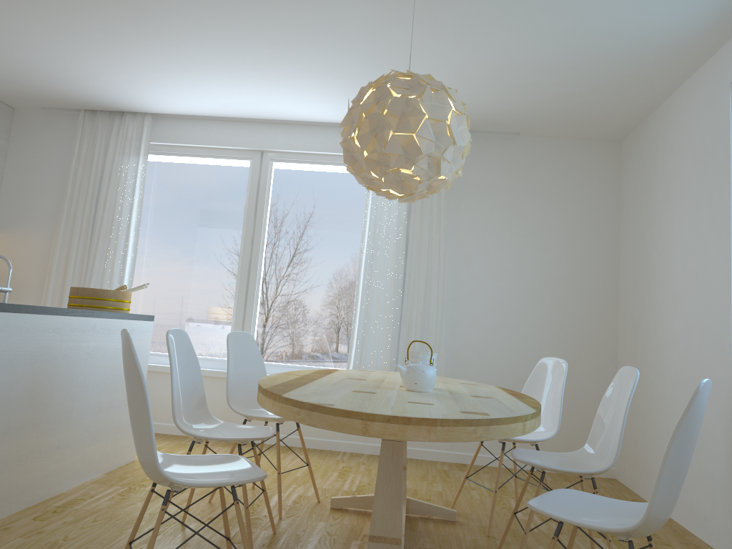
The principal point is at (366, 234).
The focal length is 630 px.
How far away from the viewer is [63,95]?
5293 mm

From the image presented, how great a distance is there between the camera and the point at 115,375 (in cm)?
381

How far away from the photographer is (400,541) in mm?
2171

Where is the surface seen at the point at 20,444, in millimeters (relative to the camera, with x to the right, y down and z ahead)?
(-1597, 972, 2922)

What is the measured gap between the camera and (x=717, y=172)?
353 cm

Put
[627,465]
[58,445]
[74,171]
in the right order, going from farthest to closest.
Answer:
[74,171] > [627,465] > [58,445]

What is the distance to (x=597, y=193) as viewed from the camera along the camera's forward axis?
5248mm

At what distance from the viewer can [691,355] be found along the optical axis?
12.1 ft

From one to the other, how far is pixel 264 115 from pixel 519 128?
2.14 m

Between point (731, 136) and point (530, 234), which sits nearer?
point (731, 136)

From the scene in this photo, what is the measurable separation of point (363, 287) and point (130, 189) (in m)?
2.22

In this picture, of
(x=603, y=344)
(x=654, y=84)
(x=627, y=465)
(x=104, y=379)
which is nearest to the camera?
(x=104, y=379)

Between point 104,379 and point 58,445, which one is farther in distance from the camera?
point 104,379

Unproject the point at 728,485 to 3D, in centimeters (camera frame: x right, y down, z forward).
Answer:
(181, 126, 317)

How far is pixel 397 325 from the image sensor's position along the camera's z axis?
5.08 meters

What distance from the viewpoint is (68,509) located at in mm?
3038

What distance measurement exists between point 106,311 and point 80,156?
87.0 inches

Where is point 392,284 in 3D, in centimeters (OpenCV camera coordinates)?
(22, 40, 514)

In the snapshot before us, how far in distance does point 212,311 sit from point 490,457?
2.59m

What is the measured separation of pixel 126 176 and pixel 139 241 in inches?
23.0

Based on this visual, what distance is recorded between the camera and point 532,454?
2892 mm

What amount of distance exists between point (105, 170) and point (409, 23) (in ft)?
10.6

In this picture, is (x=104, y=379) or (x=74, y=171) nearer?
(x=104, y=379)
